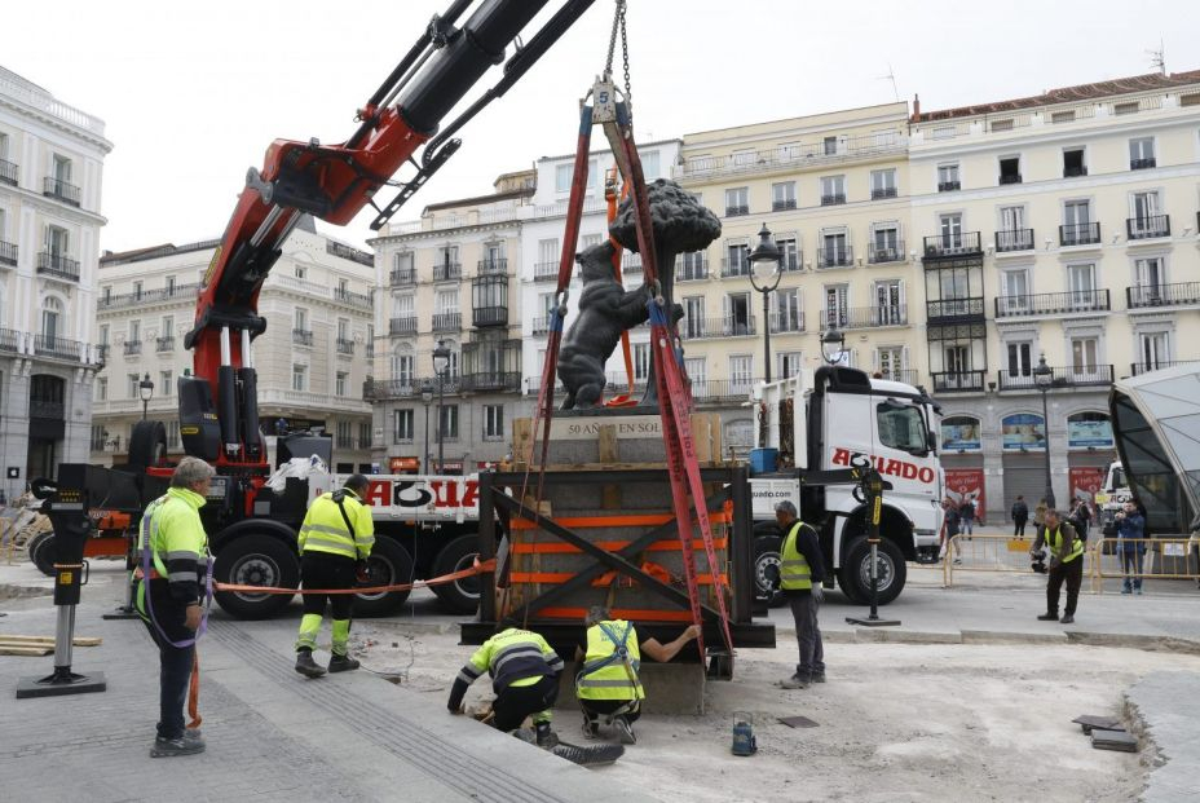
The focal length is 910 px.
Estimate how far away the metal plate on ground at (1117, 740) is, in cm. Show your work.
Edges: (1090, 737), (1138, 742)
True size ~ 33.9 cm
Apparent size = sqrt((1138 - 1090)**2 + (742 - 737)**2) = 48 px
Distance = focal length * true size / apparent size = 910 * 33.9 / 48 = 642.7 cm
